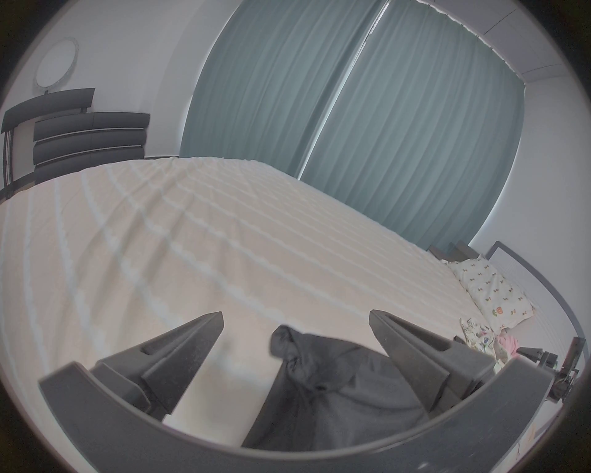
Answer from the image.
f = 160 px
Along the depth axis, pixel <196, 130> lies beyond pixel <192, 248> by 1.25 m.
